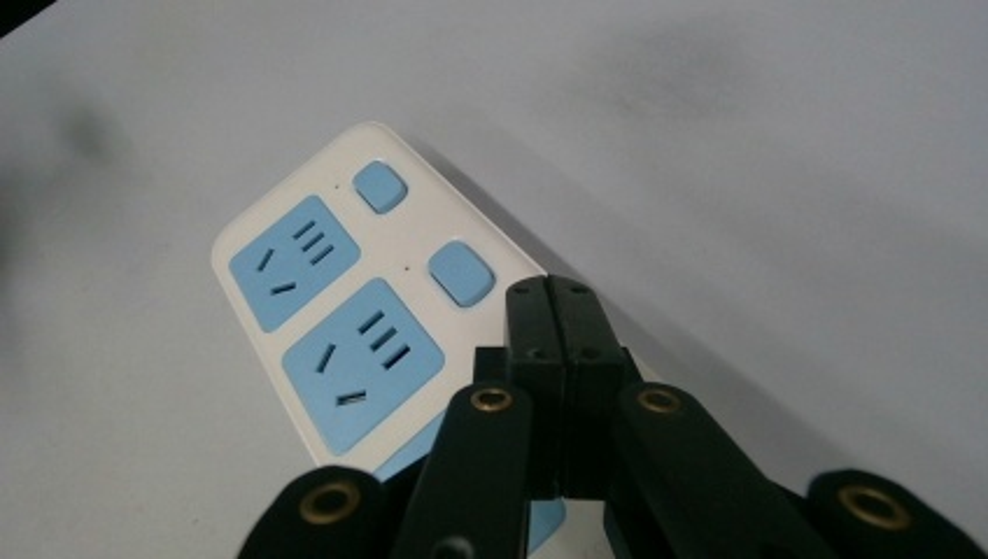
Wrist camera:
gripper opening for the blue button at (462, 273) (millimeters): 11
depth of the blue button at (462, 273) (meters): 0.127
